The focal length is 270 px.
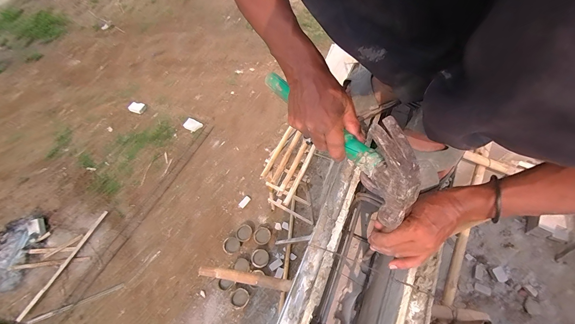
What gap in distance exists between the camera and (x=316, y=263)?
413 millimetres

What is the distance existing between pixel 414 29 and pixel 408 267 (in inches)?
12.26

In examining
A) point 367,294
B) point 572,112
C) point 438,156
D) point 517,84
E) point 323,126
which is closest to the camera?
point 572,112

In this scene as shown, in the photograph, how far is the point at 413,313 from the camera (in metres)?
0.376

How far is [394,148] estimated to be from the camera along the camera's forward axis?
0.275 metres

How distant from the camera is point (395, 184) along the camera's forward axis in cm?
28.9

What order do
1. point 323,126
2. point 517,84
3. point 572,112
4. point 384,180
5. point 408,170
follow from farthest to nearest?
1. point 323,126
2. point 384,180
3. point 408,170
4. point 517,84
5. point 572,112

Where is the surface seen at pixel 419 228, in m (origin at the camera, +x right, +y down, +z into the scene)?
(0.170, 0.085, 0.352)

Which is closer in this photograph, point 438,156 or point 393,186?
point 393,186

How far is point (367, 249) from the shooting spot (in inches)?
22.40

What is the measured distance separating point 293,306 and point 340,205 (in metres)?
0.169

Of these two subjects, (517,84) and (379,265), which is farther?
(379,265)

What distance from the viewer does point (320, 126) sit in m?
0.338

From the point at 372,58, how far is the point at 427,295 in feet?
1.088

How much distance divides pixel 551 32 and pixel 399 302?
357 millimetres

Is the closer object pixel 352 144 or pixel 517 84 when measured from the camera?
pixel 517 84

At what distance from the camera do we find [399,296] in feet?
1.251

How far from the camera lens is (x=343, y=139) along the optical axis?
33.8 centimetres

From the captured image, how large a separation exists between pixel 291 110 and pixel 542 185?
0.981 ft

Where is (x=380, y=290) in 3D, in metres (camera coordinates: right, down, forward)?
(0.166, 0.228, 0.486)

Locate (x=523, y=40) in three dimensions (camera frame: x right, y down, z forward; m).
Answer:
(0.120, -0.061, 0.138)

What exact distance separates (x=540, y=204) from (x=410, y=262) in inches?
6.37

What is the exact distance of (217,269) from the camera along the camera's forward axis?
6.238ft
